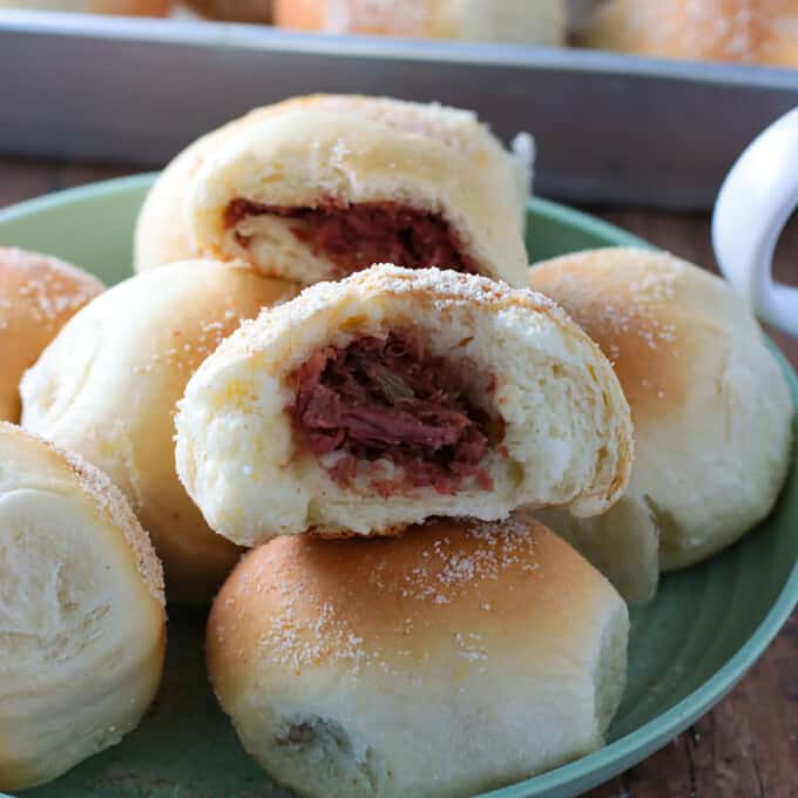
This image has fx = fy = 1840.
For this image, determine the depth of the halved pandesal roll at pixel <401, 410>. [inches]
Approximately 11.2 in.
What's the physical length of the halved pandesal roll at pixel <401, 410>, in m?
It comes to about 0.068 m.
